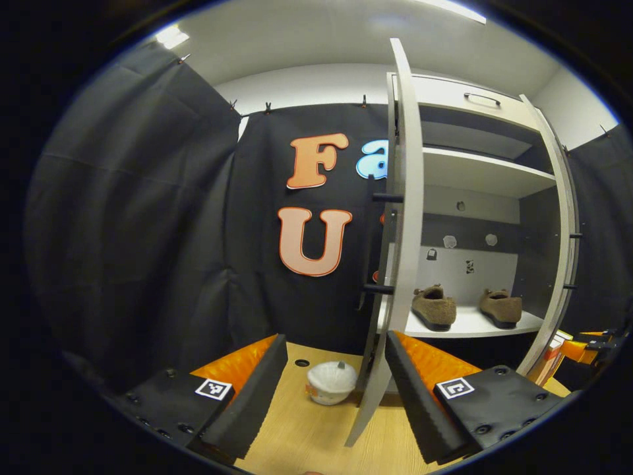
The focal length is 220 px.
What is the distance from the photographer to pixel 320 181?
0.948 m

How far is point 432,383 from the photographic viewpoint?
0.065 meters

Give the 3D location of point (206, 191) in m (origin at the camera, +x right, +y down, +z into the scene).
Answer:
(-0.504, -0.236, 0.850)

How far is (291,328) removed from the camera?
963 mm

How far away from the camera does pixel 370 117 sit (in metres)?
0.907

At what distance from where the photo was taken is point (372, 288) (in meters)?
0.201

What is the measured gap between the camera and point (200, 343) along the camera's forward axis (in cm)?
70.3

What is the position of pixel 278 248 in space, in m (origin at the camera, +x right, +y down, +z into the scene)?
(-0.183, 0.059, 0.999)

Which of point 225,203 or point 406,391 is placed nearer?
point 406,391

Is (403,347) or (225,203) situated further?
(225,203)

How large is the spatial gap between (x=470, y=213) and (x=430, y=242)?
19.7 centimetres

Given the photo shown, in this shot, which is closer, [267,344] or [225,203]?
[267,344]

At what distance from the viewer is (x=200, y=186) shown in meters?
0.805

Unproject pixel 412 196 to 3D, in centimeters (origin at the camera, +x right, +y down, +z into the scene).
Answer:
(8.0, -3.9, 16.1)

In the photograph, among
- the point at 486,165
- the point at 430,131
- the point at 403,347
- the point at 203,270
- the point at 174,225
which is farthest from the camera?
the point at 203,270

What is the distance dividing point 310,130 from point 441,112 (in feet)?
2.427

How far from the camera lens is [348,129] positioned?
0.937 m

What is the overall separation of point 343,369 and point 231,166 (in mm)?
1100

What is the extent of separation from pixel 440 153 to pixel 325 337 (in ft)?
3.175

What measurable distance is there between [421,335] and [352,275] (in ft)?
1.733

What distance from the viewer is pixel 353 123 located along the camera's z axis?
93.2 centimetres

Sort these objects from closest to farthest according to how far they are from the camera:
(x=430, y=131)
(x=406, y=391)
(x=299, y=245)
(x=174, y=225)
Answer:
(x=406, y=391)
(x=430, y=131)
(x=174, y=225)
(x=299, y=245)

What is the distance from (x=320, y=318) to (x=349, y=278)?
0.268 m
